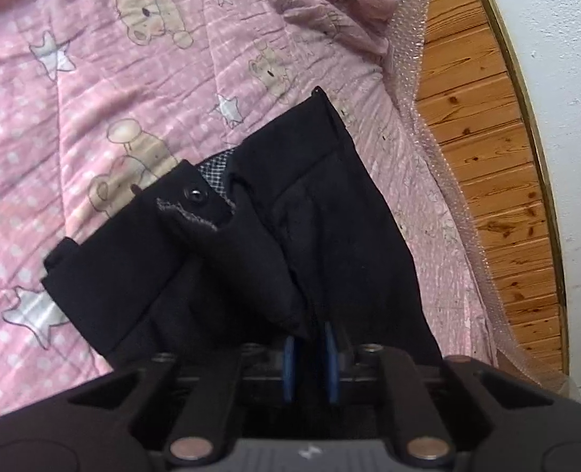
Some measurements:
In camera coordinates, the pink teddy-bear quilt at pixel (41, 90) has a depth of 146 millimeters.
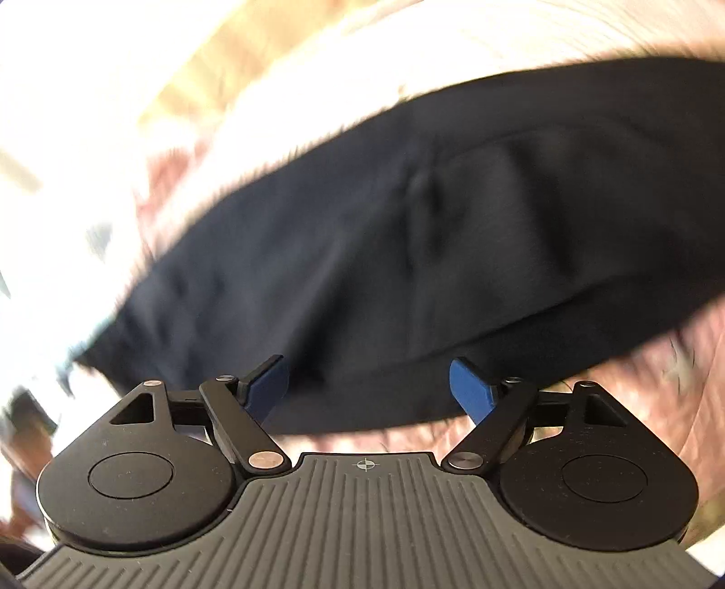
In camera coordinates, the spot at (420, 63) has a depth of 424 millimeters.
